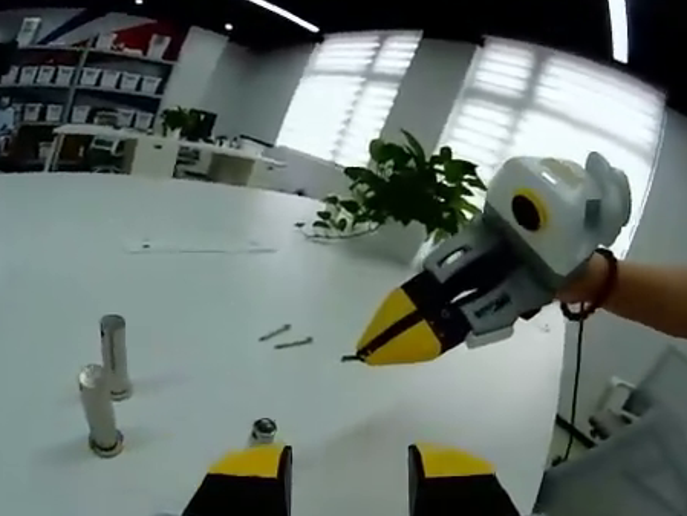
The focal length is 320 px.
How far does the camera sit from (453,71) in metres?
2.51

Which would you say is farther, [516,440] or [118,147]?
[118,147]

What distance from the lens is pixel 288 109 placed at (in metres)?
4.07

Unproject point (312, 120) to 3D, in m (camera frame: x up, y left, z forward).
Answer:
(1.738, 0.376, 3.796)

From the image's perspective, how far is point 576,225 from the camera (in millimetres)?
139

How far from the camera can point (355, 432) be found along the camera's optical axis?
25.2 cm

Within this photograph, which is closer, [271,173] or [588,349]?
[588,349]

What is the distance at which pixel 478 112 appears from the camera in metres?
2.41

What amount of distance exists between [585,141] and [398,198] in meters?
2.06

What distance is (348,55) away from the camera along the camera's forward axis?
11.474 feet

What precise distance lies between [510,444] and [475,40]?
10.652ft

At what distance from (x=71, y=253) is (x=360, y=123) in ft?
10.98

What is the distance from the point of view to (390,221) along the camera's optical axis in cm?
86.0

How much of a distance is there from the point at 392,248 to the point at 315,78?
380.3cm

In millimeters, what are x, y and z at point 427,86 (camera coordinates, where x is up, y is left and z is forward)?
(1642, -775, 2684)

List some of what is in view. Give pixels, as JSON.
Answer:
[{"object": "table", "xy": [3, 267]}]

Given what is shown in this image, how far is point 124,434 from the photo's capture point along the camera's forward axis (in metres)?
0.16

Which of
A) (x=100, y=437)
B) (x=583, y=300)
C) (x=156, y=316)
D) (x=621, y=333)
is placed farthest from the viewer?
(x=621, y=333)
